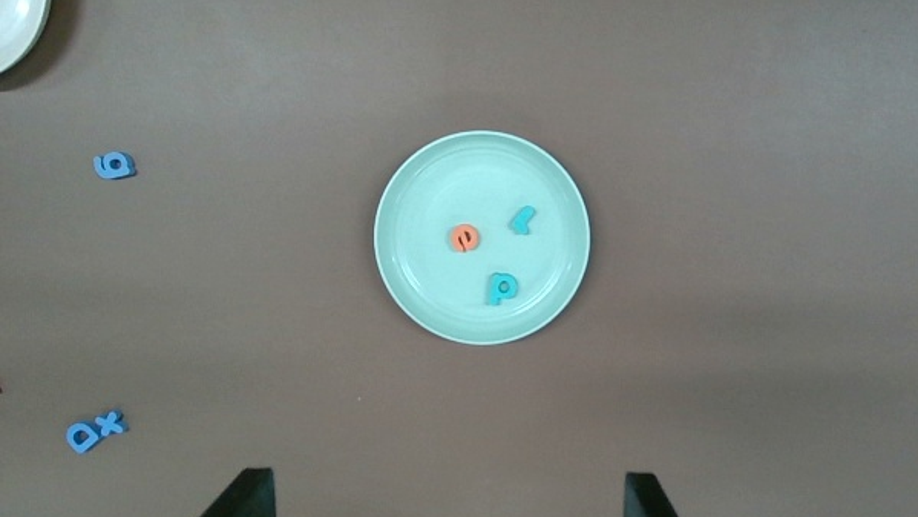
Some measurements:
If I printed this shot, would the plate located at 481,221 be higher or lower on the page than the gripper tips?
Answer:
In the shot, the plate located at 481,221 appears higher than the gripper tips.
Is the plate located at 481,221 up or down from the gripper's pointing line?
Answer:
For pointing at the plate located at 481,221, the required vertical shift in the tool frame is up.
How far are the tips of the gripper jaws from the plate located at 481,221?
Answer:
The fingertips are 0.413 m from the plate located at 481,221.
